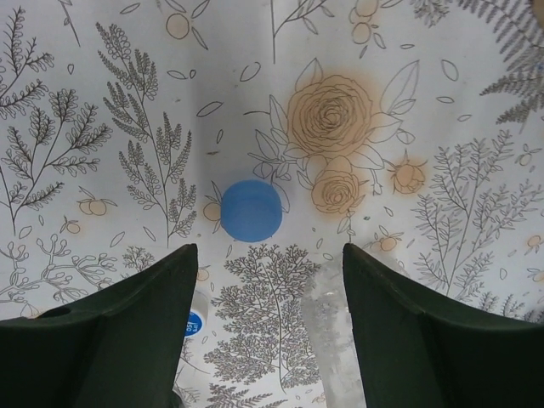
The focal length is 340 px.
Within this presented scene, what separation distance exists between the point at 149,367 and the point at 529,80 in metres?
0.20

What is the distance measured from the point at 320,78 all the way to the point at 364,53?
2.1 centimetres

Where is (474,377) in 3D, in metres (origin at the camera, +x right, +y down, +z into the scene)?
(0.035, 0.029, 0.057)

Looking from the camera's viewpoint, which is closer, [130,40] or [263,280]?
[130,40]

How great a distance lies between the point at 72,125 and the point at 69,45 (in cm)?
3.4

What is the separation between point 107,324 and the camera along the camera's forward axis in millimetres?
69

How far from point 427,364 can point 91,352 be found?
67 mm

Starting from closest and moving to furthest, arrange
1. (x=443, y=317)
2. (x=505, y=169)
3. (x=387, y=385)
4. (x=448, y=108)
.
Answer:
(x=443, y=317), (x=387, y=385), (x=448, y=108), (x=505, y=169)

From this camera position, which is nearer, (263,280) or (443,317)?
(443,317)

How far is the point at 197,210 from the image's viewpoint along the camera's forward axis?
17.9cm

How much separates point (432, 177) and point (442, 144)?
19 millimetres

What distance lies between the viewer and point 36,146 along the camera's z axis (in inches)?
6.06

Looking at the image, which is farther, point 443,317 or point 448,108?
point 448,108

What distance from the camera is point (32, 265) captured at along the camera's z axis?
190mm

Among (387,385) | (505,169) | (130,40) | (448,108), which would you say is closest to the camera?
(387,385)

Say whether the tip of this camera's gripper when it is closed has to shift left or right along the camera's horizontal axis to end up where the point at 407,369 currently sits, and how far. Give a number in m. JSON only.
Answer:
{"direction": "right", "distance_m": 0.033}

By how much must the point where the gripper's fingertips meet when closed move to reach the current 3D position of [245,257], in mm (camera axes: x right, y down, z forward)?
(-15, 10, 50)

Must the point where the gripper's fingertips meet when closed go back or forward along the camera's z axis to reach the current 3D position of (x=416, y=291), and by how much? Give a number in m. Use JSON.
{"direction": "back", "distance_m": 0.058}

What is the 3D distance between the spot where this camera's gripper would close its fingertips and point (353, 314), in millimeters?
44

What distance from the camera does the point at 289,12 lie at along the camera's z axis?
0.13 meters

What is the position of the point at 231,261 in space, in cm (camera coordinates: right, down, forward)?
(-2.4, 3.2, 20.0)

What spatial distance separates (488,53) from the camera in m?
0.15

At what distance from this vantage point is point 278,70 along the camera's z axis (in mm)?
145

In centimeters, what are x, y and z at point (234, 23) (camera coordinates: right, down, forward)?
(-1.5, -7.5, 13.4)

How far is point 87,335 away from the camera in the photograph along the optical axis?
0.06 metres

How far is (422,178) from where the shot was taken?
7.09 inches

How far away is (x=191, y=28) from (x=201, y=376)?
0.795ft
